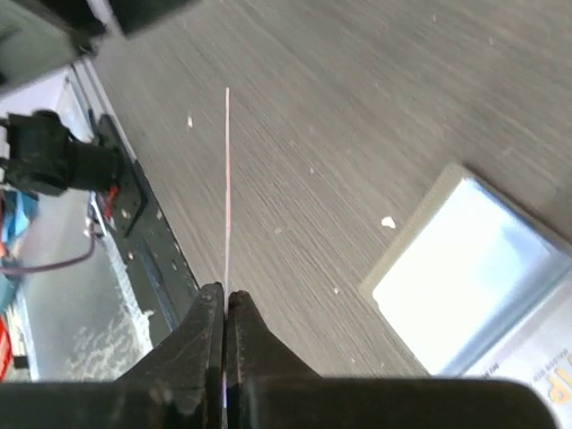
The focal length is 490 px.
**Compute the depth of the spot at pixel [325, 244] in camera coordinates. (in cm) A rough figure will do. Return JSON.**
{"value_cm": 37}

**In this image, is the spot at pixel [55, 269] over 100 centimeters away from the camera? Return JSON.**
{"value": false}

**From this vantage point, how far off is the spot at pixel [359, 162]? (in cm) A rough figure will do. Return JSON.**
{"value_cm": 35}

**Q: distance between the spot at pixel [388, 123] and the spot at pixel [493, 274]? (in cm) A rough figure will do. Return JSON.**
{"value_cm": 12}

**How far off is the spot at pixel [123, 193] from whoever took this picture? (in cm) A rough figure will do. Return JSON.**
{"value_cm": 61}

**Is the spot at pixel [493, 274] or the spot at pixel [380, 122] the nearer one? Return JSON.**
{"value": "spot at pixel [493, 274]"}

